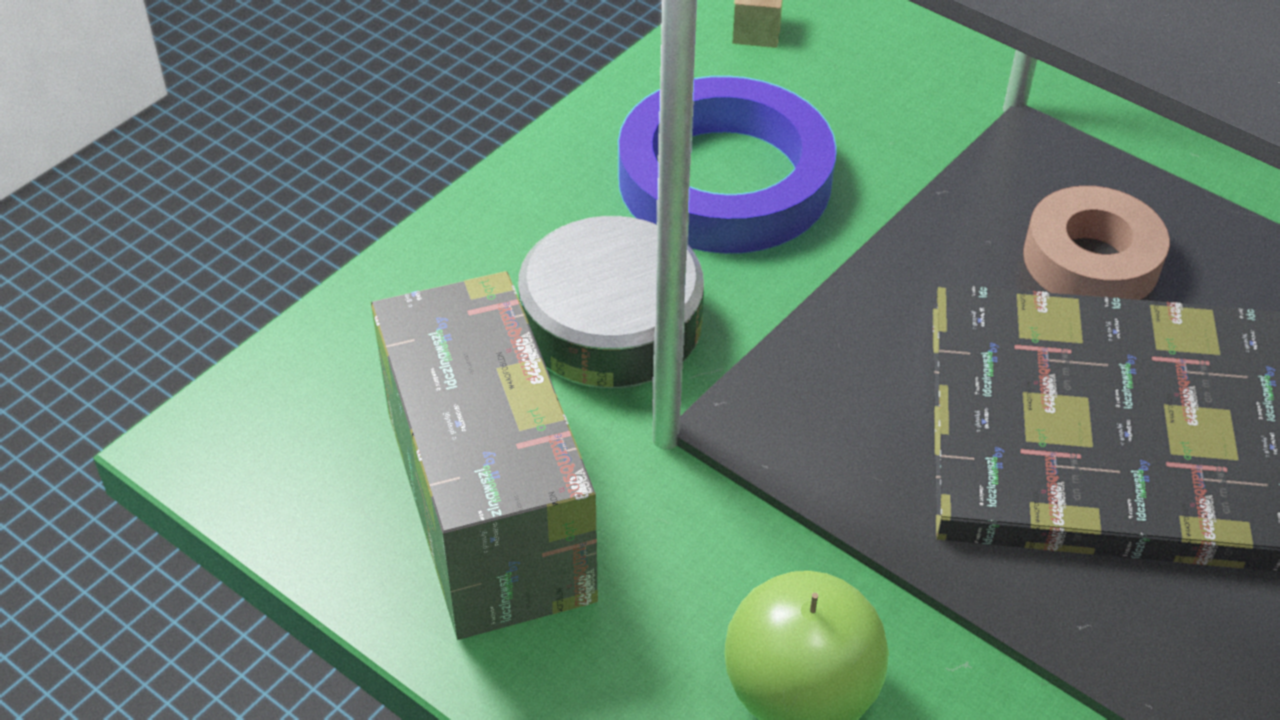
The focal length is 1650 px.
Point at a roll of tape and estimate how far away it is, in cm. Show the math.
Pixel: (1100, 223)
Endpoints: (1027, 235), (1167, 247)
Apparent span = √((1167 − 1027)² + (247 − 235)²) = 141 px
True span ≈ 6.6 cm
Distance = focal length × true span ÷ apparent span = 1650 × 6.6 ÷ 141 = 77.2 cm
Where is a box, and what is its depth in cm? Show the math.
Pixel: (487, 455)
Endpoints: (441, 286), (541, 616)
Apparent span = √((541 − 441)² + (616 − 286)²) = 345 px
True span ≈ 14.3 cm
Distance = focal length × true span ÷ apparent span = 1650 × 14.3 ÷ 345 = 68.4 cm
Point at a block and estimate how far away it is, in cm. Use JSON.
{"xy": [757, 22], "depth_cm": 91.2}
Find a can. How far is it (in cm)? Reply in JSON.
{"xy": [602, 301], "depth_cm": 73.9}
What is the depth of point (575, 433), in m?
0.733
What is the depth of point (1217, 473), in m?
0.692
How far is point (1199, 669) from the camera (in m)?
0.646
